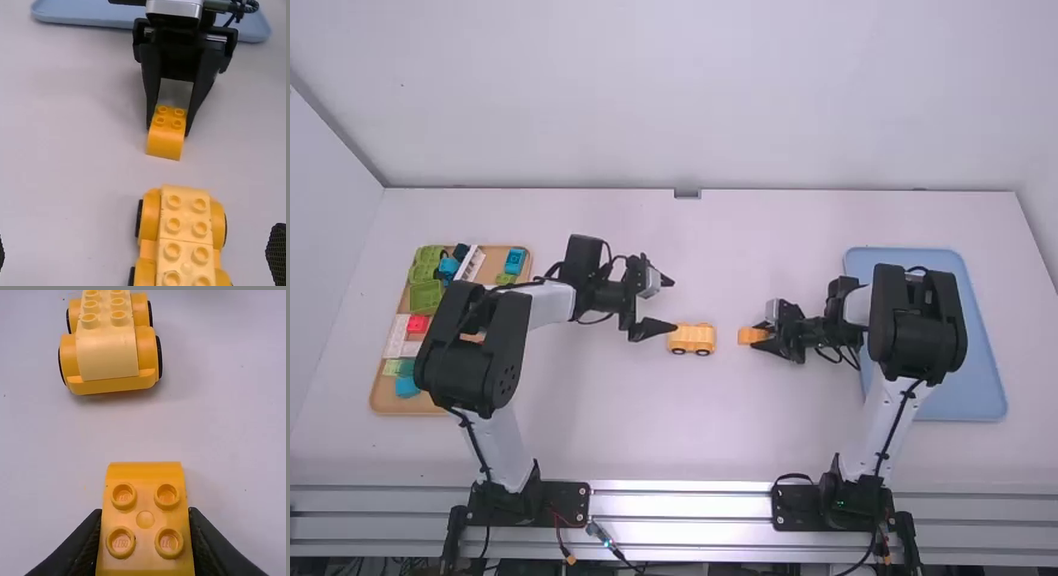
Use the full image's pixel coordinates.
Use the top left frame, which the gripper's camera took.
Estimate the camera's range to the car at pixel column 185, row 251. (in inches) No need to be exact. 6 in
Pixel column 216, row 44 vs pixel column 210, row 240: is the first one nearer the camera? no
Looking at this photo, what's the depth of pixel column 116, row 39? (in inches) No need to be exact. 16 in
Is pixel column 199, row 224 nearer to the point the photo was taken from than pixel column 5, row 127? yes
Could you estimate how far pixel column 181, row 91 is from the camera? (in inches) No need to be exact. 13 in
